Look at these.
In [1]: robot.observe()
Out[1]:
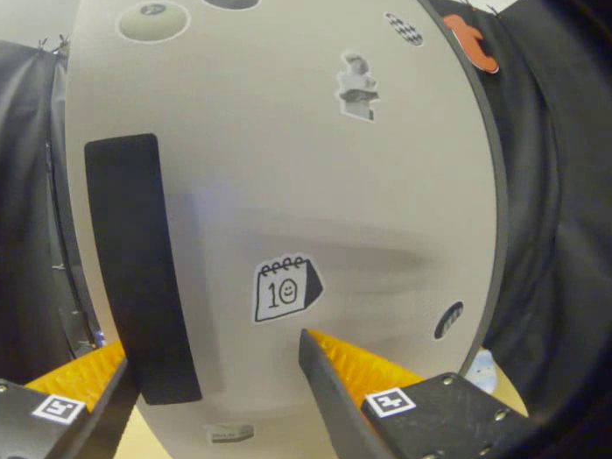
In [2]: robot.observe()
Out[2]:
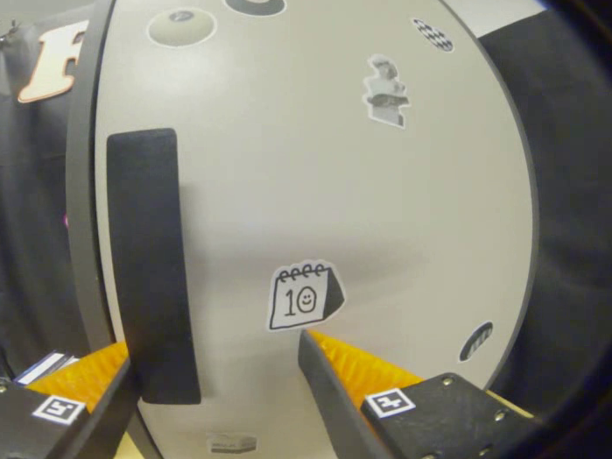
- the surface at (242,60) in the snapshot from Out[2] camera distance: 13.8 cm.
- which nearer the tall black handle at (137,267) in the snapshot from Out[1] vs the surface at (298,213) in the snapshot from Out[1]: The tall black handle at (137,267) in the snapshot from Out[1].
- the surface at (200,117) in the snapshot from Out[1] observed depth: 12.1 cm.
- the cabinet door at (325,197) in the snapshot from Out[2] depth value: 15.4 cm.
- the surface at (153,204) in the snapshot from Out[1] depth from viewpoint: 9.6 cm.
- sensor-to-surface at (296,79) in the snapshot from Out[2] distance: 14.9 cm.
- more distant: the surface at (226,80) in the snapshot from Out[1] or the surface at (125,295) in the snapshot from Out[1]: The surface at (226,80) in the snapshot from Out[1].
